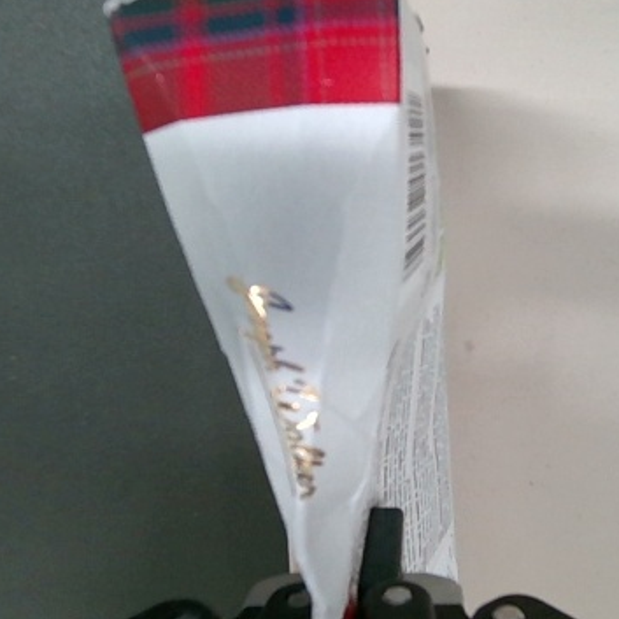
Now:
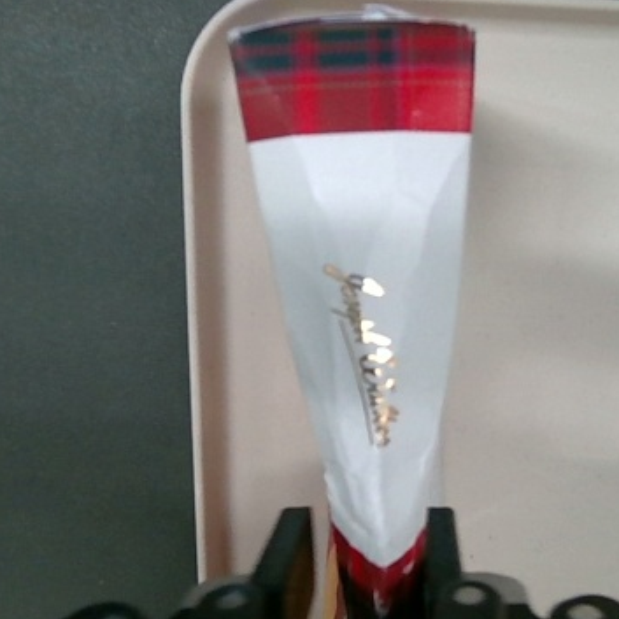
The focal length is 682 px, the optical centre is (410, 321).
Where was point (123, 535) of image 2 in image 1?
[214, 471]
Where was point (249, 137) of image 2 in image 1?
moved
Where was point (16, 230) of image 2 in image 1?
[110, 196]
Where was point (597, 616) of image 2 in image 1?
on the gripper
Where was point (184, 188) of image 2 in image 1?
hidden
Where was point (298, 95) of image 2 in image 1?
moved
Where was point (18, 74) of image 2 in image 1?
[107, 51]
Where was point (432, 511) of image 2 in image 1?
on the gripper
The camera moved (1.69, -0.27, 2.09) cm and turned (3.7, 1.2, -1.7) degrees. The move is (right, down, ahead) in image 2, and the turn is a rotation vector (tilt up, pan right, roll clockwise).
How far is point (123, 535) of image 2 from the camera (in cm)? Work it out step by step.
In image 1: (214, 471)
Lens distortion: small
With the camera's turn undone = (214, 471) rotated by (-3.7, -1.2, 1.7) degrees = (190, 513)
Disparity in x = 190 − 123 = 67 px
Pixels from centre = 190 − 410 = -220 px
Depth = (focal length × move right − pixels from centre × move ahead) ÷ disparity = (682 × 1.69 − (-220) × 2.09) ÷ 67 = (1152.58 − (-459.8)) ÷ 67 = 1612.38 ÷ 67 = 24.1 cm
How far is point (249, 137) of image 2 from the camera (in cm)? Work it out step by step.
In image 1: it moved, so can't triangulate
Depth by eye ≈ 12.8 cm
